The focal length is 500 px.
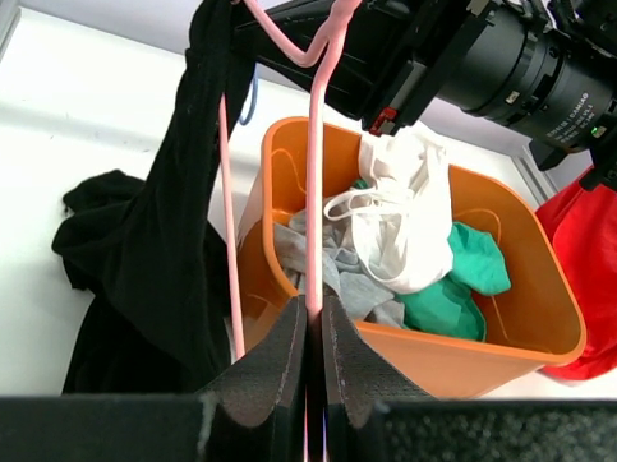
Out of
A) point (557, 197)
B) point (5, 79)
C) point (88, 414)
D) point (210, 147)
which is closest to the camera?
point (88, 414)

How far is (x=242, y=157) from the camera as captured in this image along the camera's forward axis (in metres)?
0.756

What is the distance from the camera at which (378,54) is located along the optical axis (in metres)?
0.254

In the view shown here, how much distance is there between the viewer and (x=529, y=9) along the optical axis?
0.831ft

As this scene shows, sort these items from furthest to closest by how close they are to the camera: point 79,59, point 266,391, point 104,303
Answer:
1. point 79,59
2. point 104,303
3. point 266,391

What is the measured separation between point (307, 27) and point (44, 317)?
0.396m

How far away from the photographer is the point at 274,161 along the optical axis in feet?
1.964

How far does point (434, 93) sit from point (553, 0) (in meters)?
0.080

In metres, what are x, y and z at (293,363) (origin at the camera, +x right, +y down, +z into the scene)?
(-0.003, 0.024, 0.091)

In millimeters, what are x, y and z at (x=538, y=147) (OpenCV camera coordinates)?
(143, -52, 308)

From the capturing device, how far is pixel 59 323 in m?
0.491

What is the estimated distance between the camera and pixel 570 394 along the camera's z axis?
71.5cm

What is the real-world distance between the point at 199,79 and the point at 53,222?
37.9cm

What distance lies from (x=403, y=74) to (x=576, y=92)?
0.308ft

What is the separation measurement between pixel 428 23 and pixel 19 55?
0.676 m

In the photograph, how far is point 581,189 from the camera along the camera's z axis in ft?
2.836

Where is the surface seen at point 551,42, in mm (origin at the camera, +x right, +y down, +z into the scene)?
(124, -96, 253)

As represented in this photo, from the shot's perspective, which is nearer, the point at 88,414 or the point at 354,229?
the point at 88,414

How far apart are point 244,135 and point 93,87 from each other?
0.736 ft

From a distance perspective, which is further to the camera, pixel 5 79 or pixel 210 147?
pixel 5 79

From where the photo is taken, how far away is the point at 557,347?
54.9cm

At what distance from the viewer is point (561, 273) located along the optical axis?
23.29 inches

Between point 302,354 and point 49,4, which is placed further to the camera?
point 49,4
